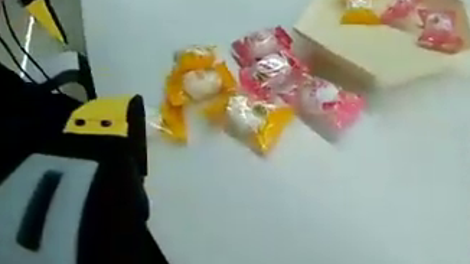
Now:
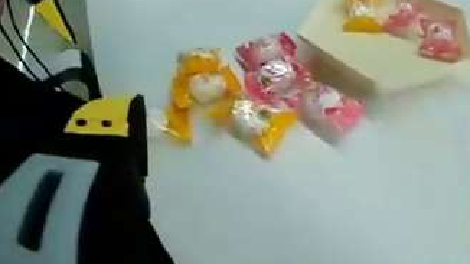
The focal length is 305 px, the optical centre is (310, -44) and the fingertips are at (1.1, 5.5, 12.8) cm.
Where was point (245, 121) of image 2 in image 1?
[242, 119]
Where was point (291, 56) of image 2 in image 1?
[287, 51]
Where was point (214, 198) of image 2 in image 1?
[210, 197]
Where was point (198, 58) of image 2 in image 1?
[192, 55]
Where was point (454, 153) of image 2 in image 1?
[454, 147]
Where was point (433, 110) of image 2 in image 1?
[433, 103]
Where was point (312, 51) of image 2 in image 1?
[309, 45]
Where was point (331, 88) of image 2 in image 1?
[328, 82]
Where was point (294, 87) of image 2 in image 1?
[290, 82]
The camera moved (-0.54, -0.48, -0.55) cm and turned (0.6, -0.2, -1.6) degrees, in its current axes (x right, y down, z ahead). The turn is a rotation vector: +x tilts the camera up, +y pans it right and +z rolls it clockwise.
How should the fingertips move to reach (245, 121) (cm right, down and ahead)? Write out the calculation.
Match in image 1: (242, 119)
Lens distortion: too large to triangulate
Depth by eye ≈ 22.1 cm
Right of the camera ≈ -5.3 cm
Down from the camera ≈ 13.7 cm
From the fingertips = (right, down, depth) − fingertips = (-5.3, 13.7, 22.1) − (1.1, 5.5, 12.8) = (-6.4, 8.2, 9.3) cm
Would closing now pinch that exact spot? no
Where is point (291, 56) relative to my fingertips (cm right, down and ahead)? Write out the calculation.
Match in image 1: (287, 51)
Lens distortion: small
Corrected for the turn = (287, 51) rotated by (-0.6, 0.2, 1.6) degrees = (285, 54)
Parallax in x = 285 − 291 = -6 px, too small to triangulate
Depth by eye ≈ 31.4 cm
Right of the camera ≈ -2.0 cm
Down from the camera ≈ 10.8 cm
From the fingertips = (right, down, depth) − fingertips = (-2.0, 10.8, 31.4) − (1.1, 5.5, 12.8) = (-3.1, 5.3, 18.6) cm
Would closing now pinch that exact spot? no
